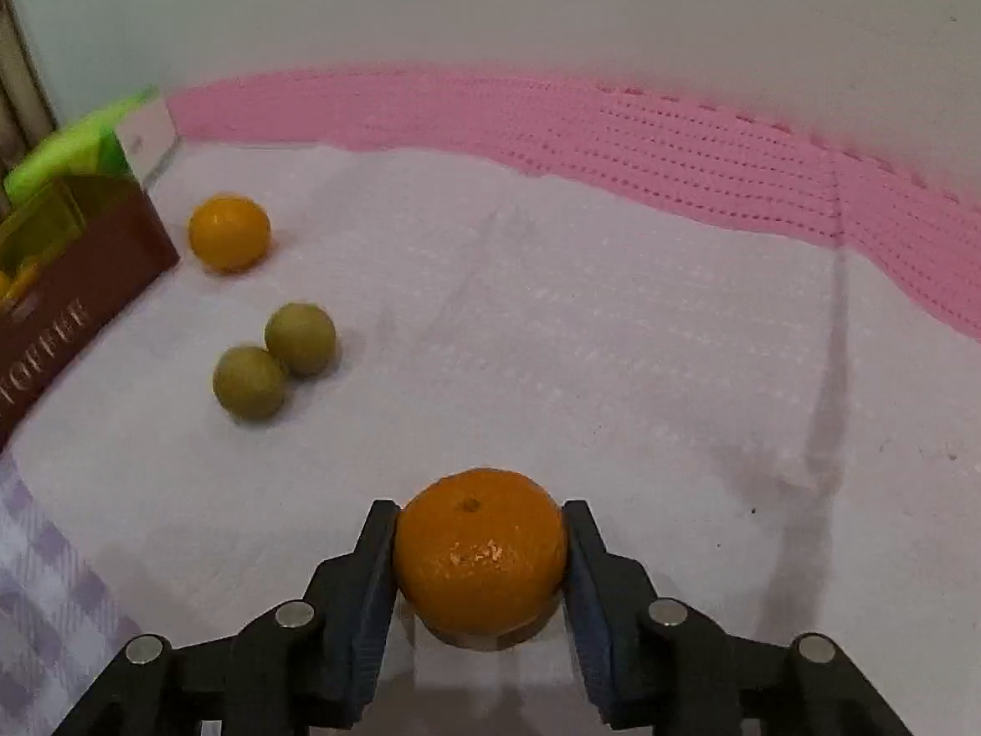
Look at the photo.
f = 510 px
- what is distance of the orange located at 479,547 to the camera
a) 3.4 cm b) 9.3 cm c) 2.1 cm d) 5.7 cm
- b
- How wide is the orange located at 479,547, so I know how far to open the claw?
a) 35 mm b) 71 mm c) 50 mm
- a
